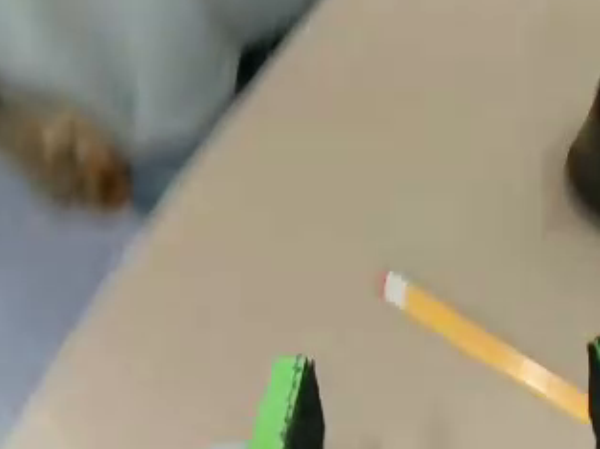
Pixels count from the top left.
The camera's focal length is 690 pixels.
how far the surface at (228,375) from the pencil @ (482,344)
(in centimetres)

14.6

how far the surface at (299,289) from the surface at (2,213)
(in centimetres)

130.6

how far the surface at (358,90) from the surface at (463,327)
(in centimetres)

16.2

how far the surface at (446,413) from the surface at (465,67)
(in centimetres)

21.3

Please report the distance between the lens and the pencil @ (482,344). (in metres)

0.371

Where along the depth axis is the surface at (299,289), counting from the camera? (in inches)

15.8

